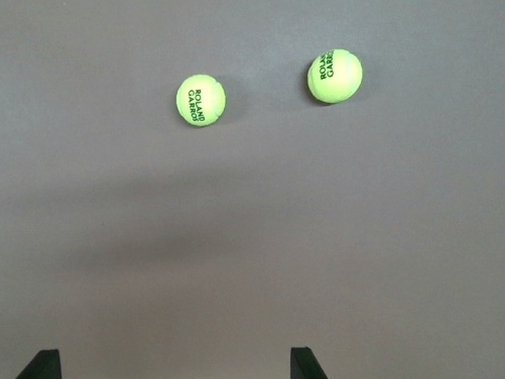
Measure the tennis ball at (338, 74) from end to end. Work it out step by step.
True size ≈ 6.7 cm
Edge pixels: (309, 84), (361, 67)
Size in pixels = √((361 − 309)² + (84 − 67)²) = 55 px
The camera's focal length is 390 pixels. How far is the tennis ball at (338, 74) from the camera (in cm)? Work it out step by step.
Depth = focal length × true size / size in pixels = 390 × 6.7 / 55 = 47.5 cm
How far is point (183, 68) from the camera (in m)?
0.562
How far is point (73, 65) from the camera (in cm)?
57.4
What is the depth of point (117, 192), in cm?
61.7
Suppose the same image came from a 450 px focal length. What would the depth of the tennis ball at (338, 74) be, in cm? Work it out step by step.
Depth = focal length × true size / size in pixels = 450 × 6.7 / 55 = 54.8 cm
